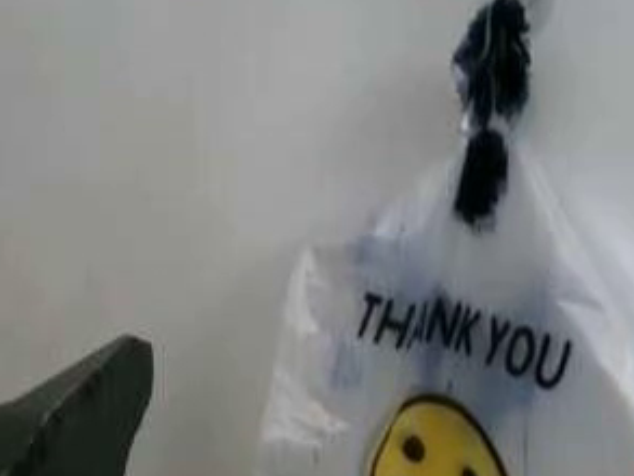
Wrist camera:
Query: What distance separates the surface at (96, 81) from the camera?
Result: 0.74 m
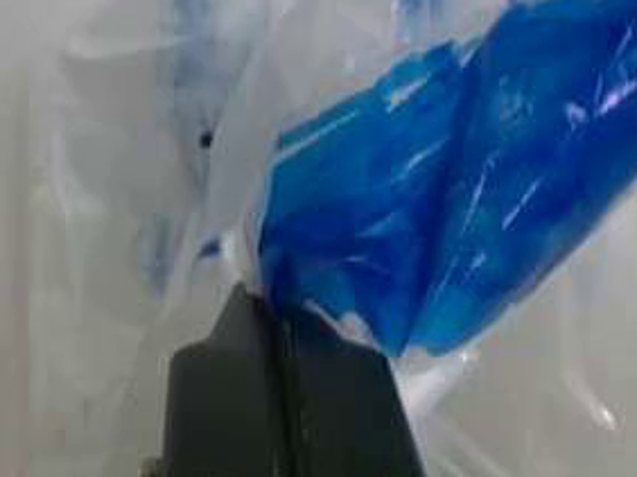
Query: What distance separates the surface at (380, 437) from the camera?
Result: 0.11 m
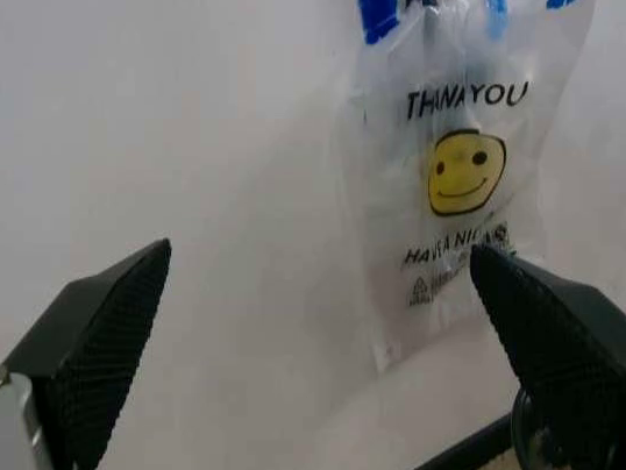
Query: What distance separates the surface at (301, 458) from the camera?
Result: 0.56 m
